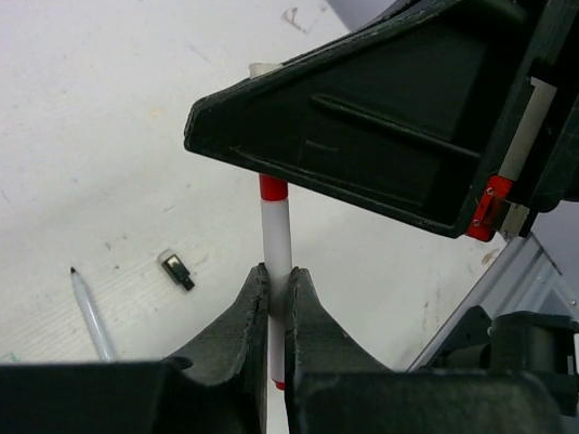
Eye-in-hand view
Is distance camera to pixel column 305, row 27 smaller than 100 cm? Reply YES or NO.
YES
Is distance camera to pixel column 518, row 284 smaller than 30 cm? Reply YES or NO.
NO
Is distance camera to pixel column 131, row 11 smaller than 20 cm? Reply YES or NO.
NO
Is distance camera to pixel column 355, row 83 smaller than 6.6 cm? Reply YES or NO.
NO
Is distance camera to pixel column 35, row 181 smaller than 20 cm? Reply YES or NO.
NO
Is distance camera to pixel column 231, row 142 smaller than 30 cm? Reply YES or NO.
YES
